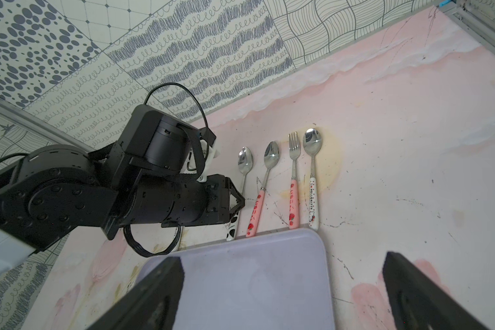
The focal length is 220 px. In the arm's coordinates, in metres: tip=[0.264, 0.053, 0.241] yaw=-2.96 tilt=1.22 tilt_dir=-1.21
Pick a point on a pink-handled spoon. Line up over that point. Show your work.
Pink-handled spoon: at (271, 159)
Where the gripper would land: (368, 316)
Error right in the image ≈ -0.125 m
Error up in the image ≈ 0.237 m
Image right, in the arm's axes = (cos(yaw), sin(yaw)) = (cos(-2.96), sin(-2.96)) = (-0.984, -0.181)
Image up, in the arm's axes = (-sin(yaw), cos(yaw)) = (0.181, -0.984)
Move = error right · image right + error up · image up = -0.125 · (-0.984, -0.181) + 0.237 · (0.181, -0.984) = (0.166, -0.211) m
Goal = tip + move = (0.264, 0.053) + (0.166, -0.211) = (0.430, -0.158) m
Distance to move = √(0.166² + (-0.211)²) = 0.268 m
Lined up before moving (within 0.02 m)? 0.268 ≥ 0.02, so no
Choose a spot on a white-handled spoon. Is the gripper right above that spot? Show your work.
White-handled spoon: at (311, 167)
Where the gripper would land: (368, 316)
Error right in the image ≈ -0.047 m
Error up in the image ≈ 0.201 m
Image right, in the arm's axes = (cos(yaw), sin(yaw)) = (cos(-2.96), sin(-2.96)) = (-0.984, -0.181)
Image up, in the arm's axes = (-sin(yaw), cos(yaw)) = (0.181, -0.984)
Move = error right · image right + error up · image up = -0.047 · (-0.984, -0.181) + 0.201 · (0.181, -0.984) = (0.083, -0.189) m
Goal = tip + move = (0.264, 0.053) + (0.083, -0.189) = (0.347, -0.136) m
Distance to move = √(0.083² + (-0.189)²) = 0.206 m
Lined up (within 0.02 m)? 0.206 ≥ 0.02, so no
